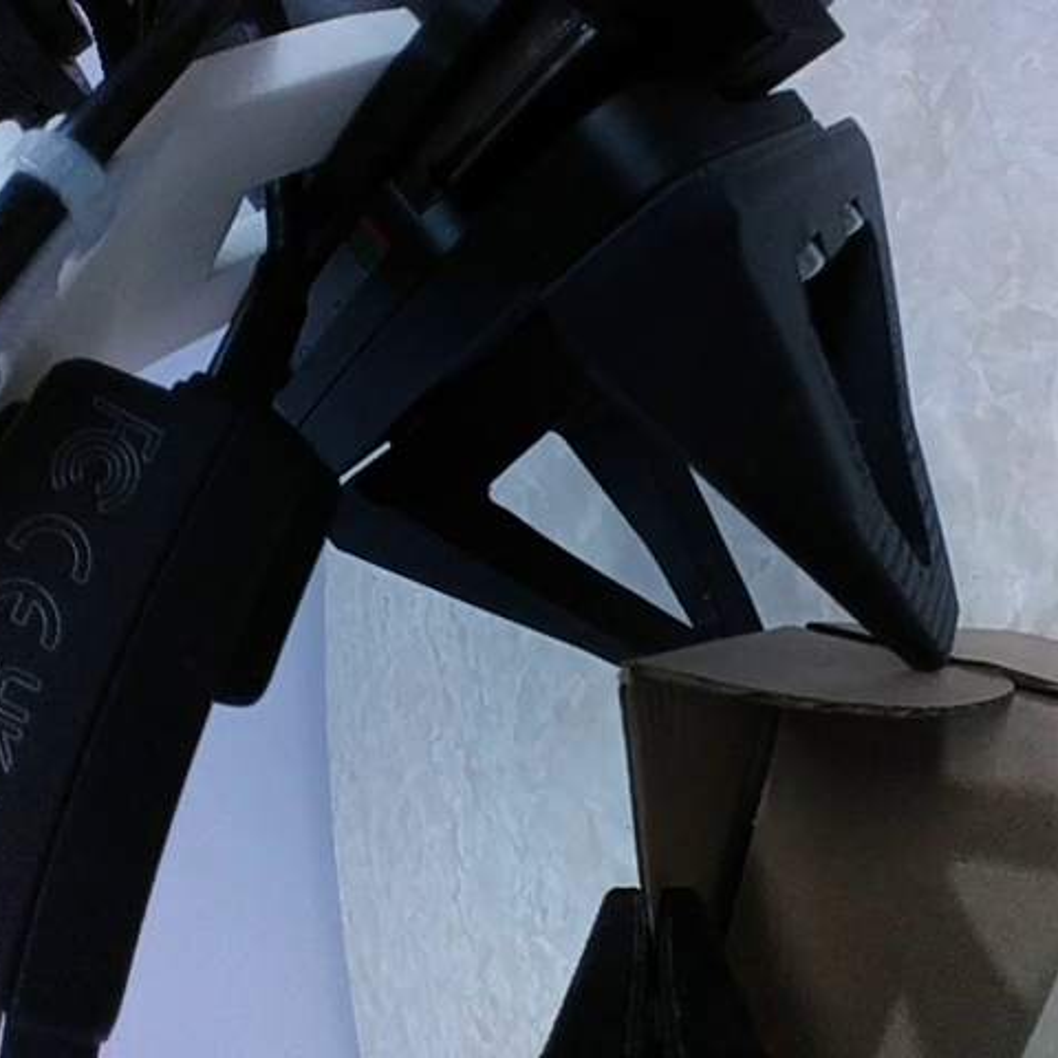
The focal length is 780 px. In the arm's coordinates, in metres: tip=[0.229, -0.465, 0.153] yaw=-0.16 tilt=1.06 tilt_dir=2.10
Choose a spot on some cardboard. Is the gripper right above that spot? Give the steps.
Cardboard: pixel (913, 849)
Where the gripper would land: (788, 884)
Error right in the image: about 0.018 m
Error up in the image: about 0.006 m
Image right, in the arm's axes = (cos(yaw), sin(yaw)) = (cos(-0.16), sin(-0.16)) = (0.987, -0.159)
Image up, in the arm's axes = (-sin(yaw), cos(yaw)) = (0.159, 0.987)
Move = error right * image right + error up * image up = 0.018 * (0.987, -0.159) + 0.006 * (0.159, 0.987) = (0.019, 0.003) m
New position = tip + move = (0.229, -0.465) + (0.019, 0.003) = (0.248, -0.462) m
Distance to move = sqrt(0.019^2 + 0.003^2) = 0.019 m
Lined up (within 0.02 m)? 0.019 < 0.02, so yes
